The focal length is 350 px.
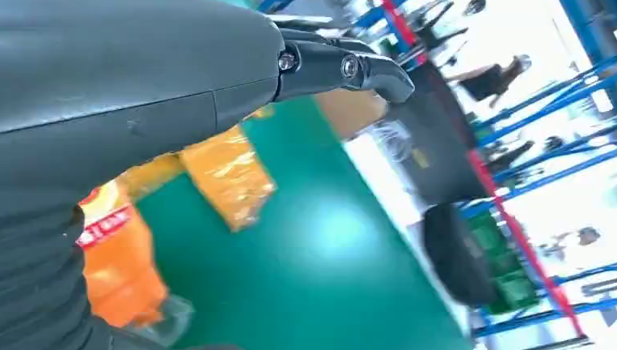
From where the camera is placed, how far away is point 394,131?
922 millimetres

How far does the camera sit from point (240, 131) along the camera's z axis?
49.5cm

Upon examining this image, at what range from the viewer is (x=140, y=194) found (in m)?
0.34

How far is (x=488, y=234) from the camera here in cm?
206.5

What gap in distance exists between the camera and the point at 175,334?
11.49 inches

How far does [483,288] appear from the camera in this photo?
32.41 inches

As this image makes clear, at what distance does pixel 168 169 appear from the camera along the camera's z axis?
37.6cm
